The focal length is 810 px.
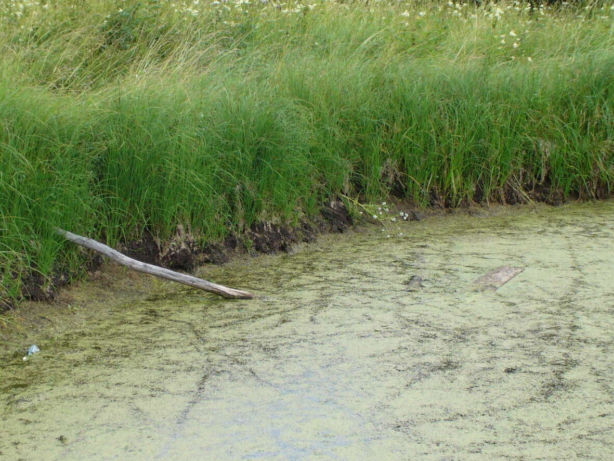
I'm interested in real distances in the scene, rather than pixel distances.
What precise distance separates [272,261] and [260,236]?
6.7 inches

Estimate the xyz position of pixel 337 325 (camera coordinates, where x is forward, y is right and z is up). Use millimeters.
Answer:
(2591, 96, -303)

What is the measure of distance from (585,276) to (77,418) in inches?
78.4

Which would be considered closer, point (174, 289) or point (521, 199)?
point (174, 289)

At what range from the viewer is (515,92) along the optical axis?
4.43 m

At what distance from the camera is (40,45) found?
4.31m

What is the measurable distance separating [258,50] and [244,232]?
1494 mm

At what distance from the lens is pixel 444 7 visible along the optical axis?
6116 mm

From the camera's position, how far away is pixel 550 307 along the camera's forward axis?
274cm

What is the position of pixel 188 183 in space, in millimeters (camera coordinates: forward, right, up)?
(3235, -471, 186)

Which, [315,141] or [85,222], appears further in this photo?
[315,141]

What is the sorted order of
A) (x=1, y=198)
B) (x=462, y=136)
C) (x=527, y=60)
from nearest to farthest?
(x=1, y=198), (x=462, y=136), (x=527, y=60)

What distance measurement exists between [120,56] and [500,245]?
2.23m

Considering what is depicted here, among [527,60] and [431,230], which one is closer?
[431,230]

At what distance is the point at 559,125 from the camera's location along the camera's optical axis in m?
4.41

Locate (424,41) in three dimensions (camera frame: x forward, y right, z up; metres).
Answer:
(5.17, 0.74, 1.19)

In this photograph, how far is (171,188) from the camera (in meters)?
3.21

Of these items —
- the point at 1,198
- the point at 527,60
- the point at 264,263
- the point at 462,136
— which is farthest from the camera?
the point at 527,60

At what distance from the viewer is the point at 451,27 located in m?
5.35

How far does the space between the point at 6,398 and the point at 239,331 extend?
74 centimetres

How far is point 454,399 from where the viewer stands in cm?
205

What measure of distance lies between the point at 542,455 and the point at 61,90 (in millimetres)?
2497

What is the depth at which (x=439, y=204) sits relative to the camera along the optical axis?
4.21 metres
